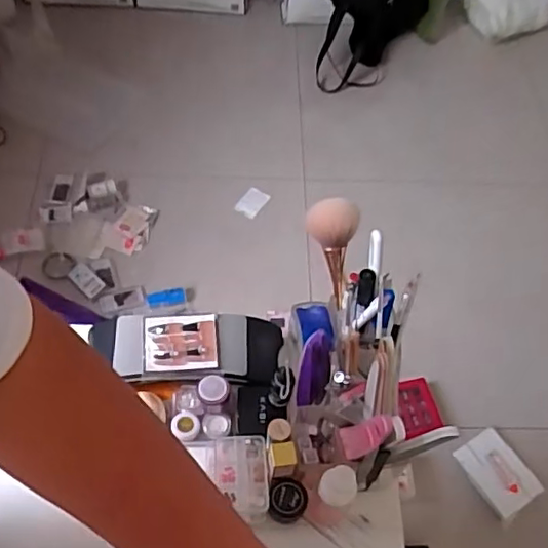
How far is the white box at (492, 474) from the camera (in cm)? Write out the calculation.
Edge pixels: (468, 440), (525, 507)
Real size ~ 20.2 cm
Apparent size = sqrt((525 - 468)**2 + (507 - 440)**2) = 88 px
Focal length ~ 610 px
Depth = focal length * real size / apparent size = 610 * 20.2 / 88 = 140.0 cm
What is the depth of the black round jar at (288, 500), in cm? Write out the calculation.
Edge pixels: (288, 476), (288, 524)
Real size ~ 4.7 cm
Apparent size = 524 - 476 = 48 px
Depth = focal length * real size / apparent size = 610 * 4.7 / 48 = 59.7 cm
